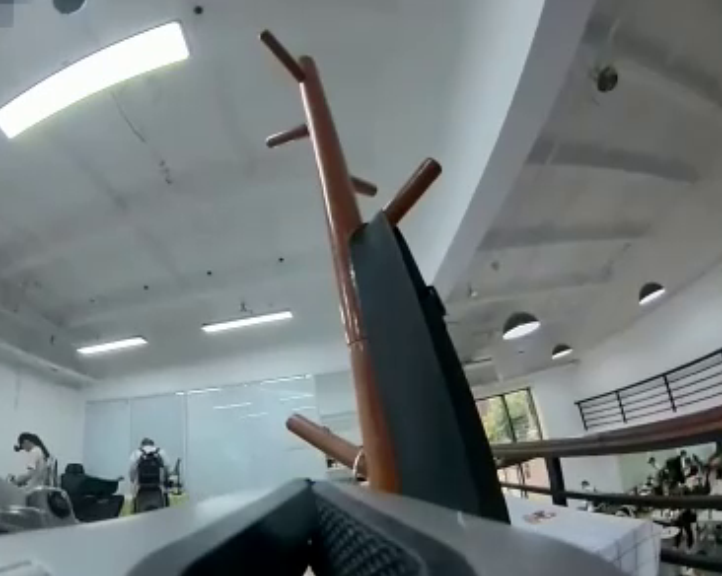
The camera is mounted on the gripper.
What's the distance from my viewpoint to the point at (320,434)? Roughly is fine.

0.2 m

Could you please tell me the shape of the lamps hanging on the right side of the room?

They are dome-shaped, like upturned bowls.

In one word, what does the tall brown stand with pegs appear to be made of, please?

Wood

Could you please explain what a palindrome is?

A palindrome is a word or phrase that reads the same forwards and backwards.

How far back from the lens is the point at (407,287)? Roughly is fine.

0.2 m

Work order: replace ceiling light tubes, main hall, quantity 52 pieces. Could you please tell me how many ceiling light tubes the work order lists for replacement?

The work order lists 52 pieces.

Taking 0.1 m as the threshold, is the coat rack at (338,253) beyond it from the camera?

yes

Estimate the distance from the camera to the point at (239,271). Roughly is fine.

3.8 m

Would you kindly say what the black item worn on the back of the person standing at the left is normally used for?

It is a backpack, normally used for carrying personal belongings.

